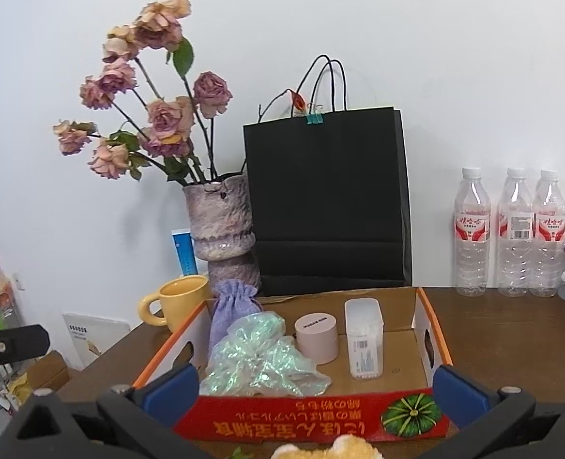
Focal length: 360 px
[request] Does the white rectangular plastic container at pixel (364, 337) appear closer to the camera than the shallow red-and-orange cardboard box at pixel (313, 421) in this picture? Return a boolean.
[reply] False
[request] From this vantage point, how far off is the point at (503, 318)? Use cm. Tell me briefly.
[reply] Around 47.7 cm.
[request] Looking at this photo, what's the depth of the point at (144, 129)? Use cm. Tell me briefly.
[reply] 65.9 cm from the camera.
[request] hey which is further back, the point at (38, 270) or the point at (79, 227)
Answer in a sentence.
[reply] I'd go with the point at (38, 270).
